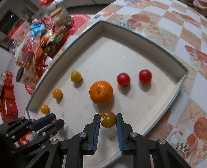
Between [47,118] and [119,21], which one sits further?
[119,21]

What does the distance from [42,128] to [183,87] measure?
0.894 ft

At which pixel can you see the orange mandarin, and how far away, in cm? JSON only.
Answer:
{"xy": [101, 92], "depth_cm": 13.0}

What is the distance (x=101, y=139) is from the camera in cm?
13.8

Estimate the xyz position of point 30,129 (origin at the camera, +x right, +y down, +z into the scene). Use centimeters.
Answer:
(-12.3, 7.1, 10.9)

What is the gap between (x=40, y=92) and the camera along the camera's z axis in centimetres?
19.3

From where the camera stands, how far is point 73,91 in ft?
0.59

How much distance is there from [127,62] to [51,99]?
0.18 metres

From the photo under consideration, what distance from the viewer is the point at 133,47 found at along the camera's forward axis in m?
0.17

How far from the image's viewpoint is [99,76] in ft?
0.57

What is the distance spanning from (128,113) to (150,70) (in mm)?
85

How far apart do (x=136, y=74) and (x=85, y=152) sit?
0.14m

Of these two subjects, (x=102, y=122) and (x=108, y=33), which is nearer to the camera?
(x=102, y=122)

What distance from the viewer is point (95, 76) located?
0.18m

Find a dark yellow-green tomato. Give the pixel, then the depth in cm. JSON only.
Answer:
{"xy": [108, 119], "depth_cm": 11.1}

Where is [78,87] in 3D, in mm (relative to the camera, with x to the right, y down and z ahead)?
(-49, 6, 180)

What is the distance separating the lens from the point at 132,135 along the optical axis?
71mm

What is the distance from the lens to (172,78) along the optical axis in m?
0.14

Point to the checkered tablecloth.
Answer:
(201, 39)

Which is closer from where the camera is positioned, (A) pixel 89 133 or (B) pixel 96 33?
(A) pixel 89 133
